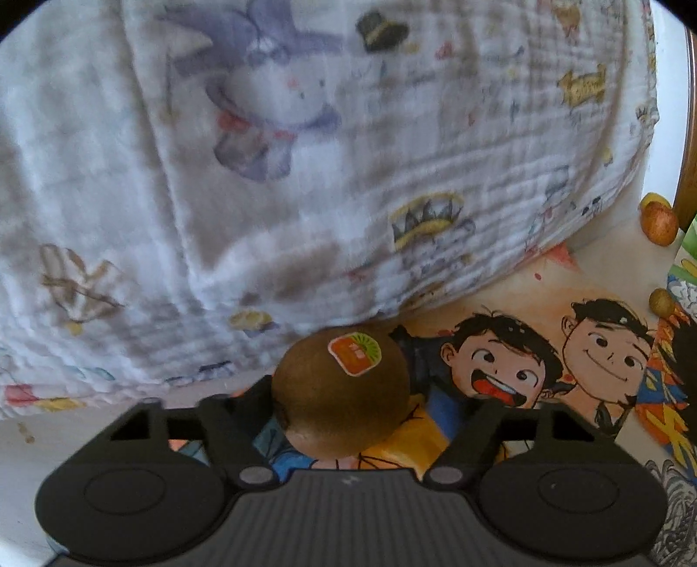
in the picture how much farther away point column 604, row 255 is than point column 316, row 155
Answer in m. Along the optical axis, point column 604, row 255 is offset behind point column 316, row 155 by 0.185 m.
ok so point column 386, row 496 and point column 340, row 66, which one is further away from the camera in this shot In terms of distance to the camera, between point column 386, row 496 and point column 340, row 66 the larger belongs to point column 340, row 66.
Tell me whether point column 179, row 246 is closer to the camera than point column 126, row 71. (yes/no) No.
So is point column 470, row 114 further from the camera than 0.16 m, would you say? (yes/no) No.
Q: distance between point column 340, row 66 and point column 604, row 255 (m)? Between point column 340, row 66 and point column 604, row 255, the distance is 0.346 m.
